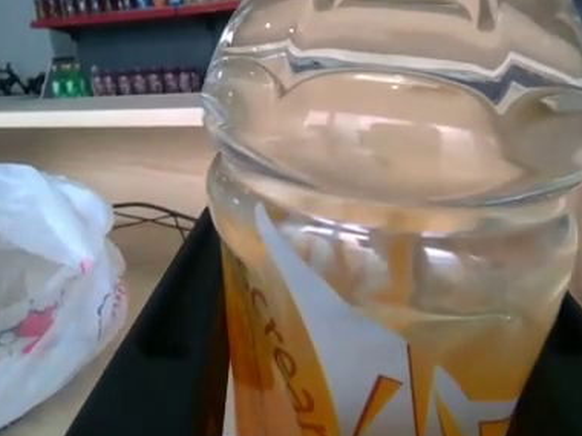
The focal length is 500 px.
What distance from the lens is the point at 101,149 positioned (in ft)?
2.287

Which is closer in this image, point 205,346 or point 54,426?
point 205,346

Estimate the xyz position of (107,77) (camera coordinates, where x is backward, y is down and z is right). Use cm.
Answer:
(-215.9, -60.0, -77.9)

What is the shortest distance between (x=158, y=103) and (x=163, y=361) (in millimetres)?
526

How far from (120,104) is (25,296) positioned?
237 millimetres

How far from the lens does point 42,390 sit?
0.352 meters

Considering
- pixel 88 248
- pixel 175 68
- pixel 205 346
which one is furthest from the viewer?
pixel 175 68

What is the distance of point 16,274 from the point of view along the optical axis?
0.515 m

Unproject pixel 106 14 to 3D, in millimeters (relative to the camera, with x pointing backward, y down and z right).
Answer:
(-2055, -827, -748)

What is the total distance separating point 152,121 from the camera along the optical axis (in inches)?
20.88

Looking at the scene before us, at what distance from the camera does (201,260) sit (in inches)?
3.91

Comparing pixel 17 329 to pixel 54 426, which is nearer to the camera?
pixel 54 426

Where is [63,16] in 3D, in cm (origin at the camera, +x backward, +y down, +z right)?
(-210.8, -84.0, -94.4)

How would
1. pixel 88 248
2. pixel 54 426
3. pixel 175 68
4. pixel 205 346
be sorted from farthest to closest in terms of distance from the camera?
pixel 175 68 > pixel 88 248 > pixel 54 426 > pixel 205 346

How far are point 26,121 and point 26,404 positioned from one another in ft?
1.284

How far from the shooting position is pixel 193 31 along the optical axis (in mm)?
2152

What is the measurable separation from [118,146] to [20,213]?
23.2 cm

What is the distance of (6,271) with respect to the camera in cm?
51.2

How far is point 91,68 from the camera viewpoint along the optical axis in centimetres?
236.9

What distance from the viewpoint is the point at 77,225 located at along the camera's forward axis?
0.450 meters

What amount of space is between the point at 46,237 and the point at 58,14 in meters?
2.007
